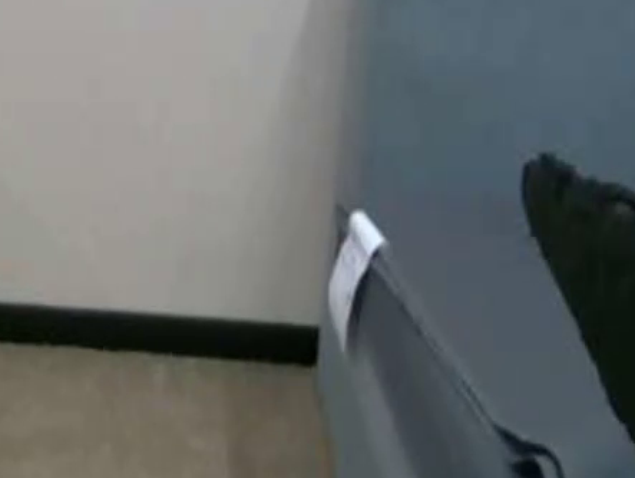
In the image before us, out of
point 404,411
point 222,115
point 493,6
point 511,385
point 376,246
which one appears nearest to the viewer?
point 511,385

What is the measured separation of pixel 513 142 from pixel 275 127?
314 millimetres

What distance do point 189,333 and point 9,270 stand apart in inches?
11.11

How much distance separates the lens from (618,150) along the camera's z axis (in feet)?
2.866

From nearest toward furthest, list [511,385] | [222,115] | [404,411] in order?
[511,385] → [404,411] → [222,115]

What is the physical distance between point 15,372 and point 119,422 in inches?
7.00

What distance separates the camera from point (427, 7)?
2.744ft

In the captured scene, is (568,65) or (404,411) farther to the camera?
(568,65)

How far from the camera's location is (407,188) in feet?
2.812

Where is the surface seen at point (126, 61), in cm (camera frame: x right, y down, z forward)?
(-26.4, -18.5, 93.9)

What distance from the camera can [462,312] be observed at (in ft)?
1.779

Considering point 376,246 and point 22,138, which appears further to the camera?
point 22,138

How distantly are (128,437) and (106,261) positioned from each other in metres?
0.215

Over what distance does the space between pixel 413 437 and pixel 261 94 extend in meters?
0.531

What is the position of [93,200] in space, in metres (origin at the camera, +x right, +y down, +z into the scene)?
(-0.325, -0.041, 0.983)

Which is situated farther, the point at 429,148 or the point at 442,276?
the point at 429,148

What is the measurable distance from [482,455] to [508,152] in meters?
0.465

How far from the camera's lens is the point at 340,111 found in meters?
0.975

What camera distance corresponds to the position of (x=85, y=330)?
103.1 centimetres

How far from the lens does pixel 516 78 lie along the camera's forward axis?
0.854 m

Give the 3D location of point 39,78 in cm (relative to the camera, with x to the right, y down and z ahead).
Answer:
(-38.8, -16.8, 92.3)

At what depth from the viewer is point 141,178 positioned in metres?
0.988

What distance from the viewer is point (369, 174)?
33.87 inches
